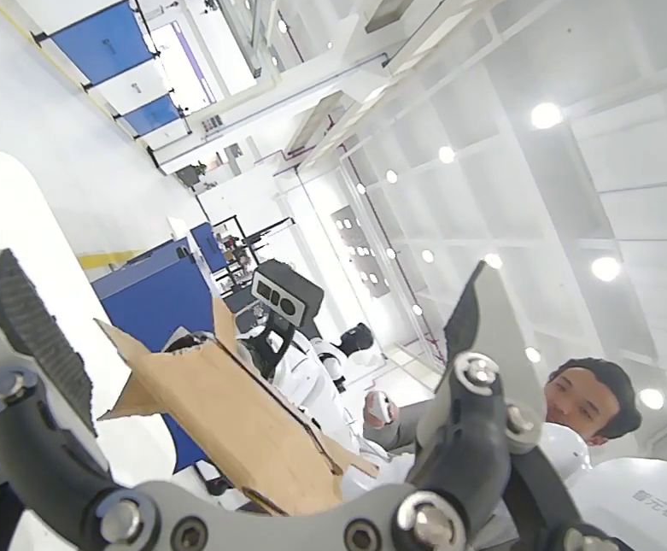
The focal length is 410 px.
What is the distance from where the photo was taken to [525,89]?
4986 millimetres

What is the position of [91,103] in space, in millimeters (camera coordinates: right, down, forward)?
(-2900, -2075, 4439)

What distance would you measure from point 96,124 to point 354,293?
5162 mm

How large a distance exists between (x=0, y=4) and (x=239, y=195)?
14.637ft

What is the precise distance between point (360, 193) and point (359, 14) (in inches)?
121.82

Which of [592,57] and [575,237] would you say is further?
[575,237]

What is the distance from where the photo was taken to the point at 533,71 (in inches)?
187.89

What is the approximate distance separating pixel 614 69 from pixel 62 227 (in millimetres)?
4986

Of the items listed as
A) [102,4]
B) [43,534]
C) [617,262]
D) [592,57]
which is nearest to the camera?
[43,534]

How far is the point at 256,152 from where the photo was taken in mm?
7233

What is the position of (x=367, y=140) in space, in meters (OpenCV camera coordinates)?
(0.641, -2.517, 7.680)

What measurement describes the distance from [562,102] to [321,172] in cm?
384.6

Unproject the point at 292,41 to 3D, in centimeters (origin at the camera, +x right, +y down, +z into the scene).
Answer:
(-70.5, -420.0, 705.0)

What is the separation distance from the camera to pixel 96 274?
245.7cm

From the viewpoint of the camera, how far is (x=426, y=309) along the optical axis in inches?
324.44

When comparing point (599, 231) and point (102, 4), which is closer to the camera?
point (102, 4)

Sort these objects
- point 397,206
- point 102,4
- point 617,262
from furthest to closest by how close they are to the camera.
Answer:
point 397,206 → point 617,262 → point 102,4

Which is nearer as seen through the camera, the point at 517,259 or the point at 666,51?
the point at 666,51

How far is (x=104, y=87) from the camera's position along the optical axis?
182.98 inches

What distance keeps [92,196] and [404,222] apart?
5.67 metres

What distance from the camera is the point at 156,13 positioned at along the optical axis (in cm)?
574.4

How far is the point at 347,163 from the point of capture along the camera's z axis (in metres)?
7.58

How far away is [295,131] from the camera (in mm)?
7254
